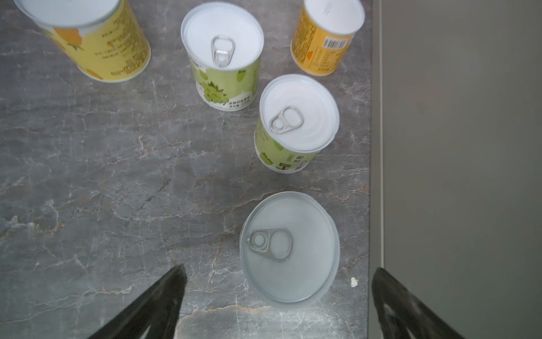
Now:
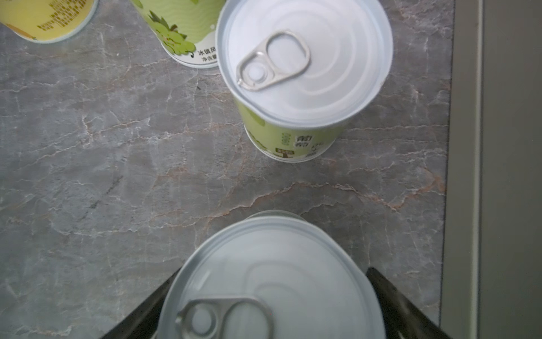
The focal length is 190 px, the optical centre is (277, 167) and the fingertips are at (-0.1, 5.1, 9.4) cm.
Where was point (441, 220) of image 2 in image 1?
[368, 208]
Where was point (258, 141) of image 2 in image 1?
[268, 159]
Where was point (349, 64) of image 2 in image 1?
[320, 124]
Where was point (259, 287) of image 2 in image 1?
[285, 224]
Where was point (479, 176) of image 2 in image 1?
[382, 182]
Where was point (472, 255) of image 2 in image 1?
[381, 223]
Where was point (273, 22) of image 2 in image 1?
[285, 100]
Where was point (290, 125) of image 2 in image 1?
[295, 151]
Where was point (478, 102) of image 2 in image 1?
[381, 144]
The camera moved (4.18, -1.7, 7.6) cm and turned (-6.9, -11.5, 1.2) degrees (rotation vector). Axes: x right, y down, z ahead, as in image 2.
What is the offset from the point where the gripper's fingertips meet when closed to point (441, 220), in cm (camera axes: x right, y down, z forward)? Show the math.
In image 1: (368, 208)
Lens distortion: small
Without the rotation = (368, 208) rotated by (6.9, 11.5, -1.2) degrees = (419, 186)
Parallax in y = 186 - 220 = -34 px
Pixels from centre = 186 - 167 = 19 px
Depth = (focal length * move down - pixels from centre * move ahead) / parallax = (190 * (-1.7) - 19 * 7.6) / (-34) = (-323 - 144.4) / (-34) = -467.4 / (-34) = 13.7 cm
Right of the camera ≈ 11.9 cm
Down from the camera ≈ 3.6 cm
From the fingertips = (right, down, depth) - fingertips = (11.9, 3.6, 13.7) - (-0.1, 5.1, 9.4) = (12.0, -1.5, 4.3) cm
Is that point where the fingertips would close? no
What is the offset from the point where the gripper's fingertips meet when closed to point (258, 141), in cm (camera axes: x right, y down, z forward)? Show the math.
In image 1: (268, 159)
Lens distortion: small
Without the rotation = (268, 159) rotated by (6.9, 11.5, -1.2) degrees = (306, 135)
Parallax in x = 306 - 258 = 48 px
Pixels from centre = 306 - 277 = 29 px
Depth = (focal length * move right - pixels from centre * move ahead) / parallax = (190 * 4.18 - 29 * 7.6) / 48 = (794.2 - 220.4) / 48 = 573.8 / 48 = 12.0 cm
Right of the camera = (x - centre x) * depth / focal length = (258 - 277) * 12.0 / 190 = -1.2 cm
Down from the camera = (y - centre y) * depth / focal length = (141 - 167) * 12.0 / 190 = -1.6 cm
From the fingertips = (right, down, depth) - fingertips = (-1.2, -1.6, 12.0) - (-0.1, 5.1, 9.4) = (-1.1, -6.7, 2.6) cm
Is that point where the fingertips would close? no
